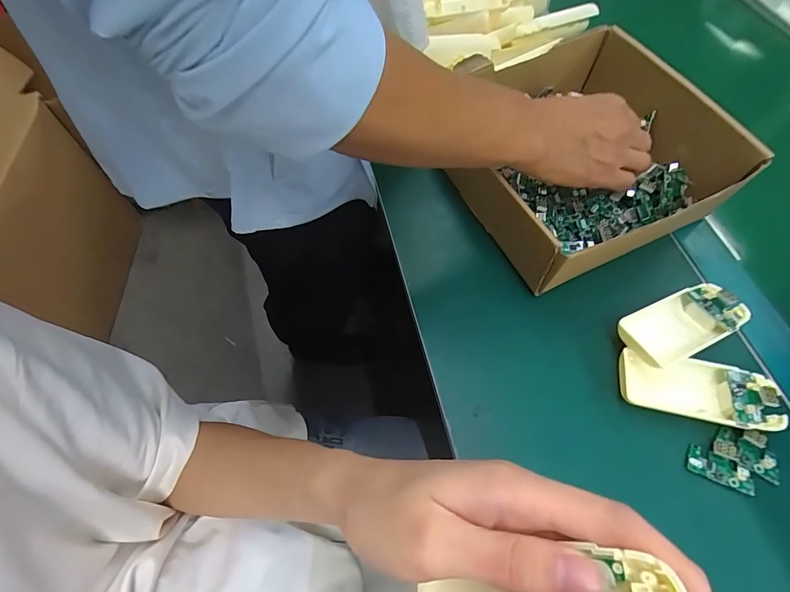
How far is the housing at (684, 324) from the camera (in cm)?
31.2
